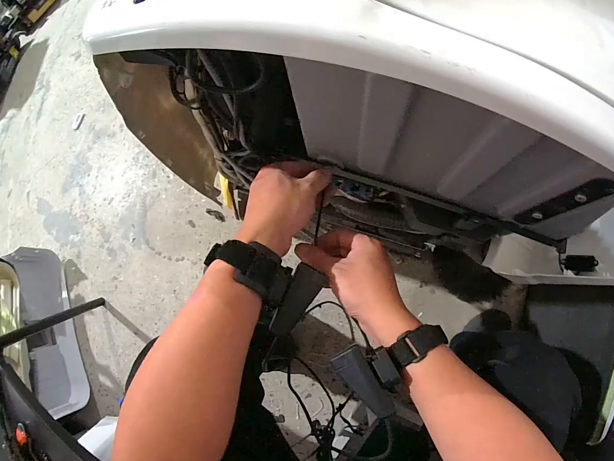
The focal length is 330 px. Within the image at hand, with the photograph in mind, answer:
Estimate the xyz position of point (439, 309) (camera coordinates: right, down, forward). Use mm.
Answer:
(299, 182, 703)

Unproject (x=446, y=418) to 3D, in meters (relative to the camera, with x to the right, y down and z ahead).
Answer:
(0.106, 0.153, 0.220)

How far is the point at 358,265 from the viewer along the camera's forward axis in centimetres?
30.1

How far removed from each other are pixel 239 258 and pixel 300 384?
553mm

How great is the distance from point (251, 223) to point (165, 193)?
2.030 feet

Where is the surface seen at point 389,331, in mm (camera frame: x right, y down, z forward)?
(69, 87, 269)

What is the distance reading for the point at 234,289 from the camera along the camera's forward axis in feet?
0.823

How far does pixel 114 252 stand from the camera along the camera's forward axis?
807 millimetres

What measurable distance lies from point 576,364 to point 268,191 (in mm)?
639

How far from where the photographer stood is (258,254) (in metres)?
0.267

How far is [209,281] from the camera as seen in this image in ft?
0.824

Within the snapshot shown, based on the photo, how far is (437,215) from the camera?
406 mm

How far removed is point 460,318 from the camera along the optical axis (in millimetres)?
697

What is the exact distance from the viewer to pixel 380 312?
0.276 m

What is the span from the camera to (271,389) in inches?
28.52

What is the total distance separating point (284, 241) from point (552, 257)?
21.05 inches
